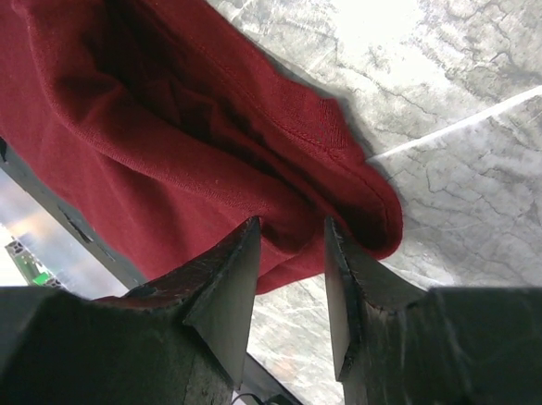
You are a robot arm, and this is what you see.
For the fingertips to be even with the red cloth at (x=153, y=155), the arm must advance 0.014 metres.
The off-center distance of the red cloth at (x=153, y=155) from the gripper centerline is 0.052 metres left.
